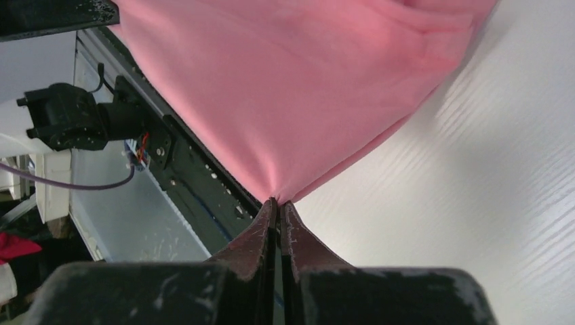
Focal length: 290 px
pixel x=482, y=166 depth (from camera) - 21.2 centimetres
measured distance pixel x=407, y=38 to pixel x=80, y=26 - 23.5 centimetres
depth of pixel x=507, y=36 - 19.0 centimetres
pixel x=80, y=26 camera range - 20.7 centimetres
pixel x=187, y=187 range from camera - 45.6 centimetres
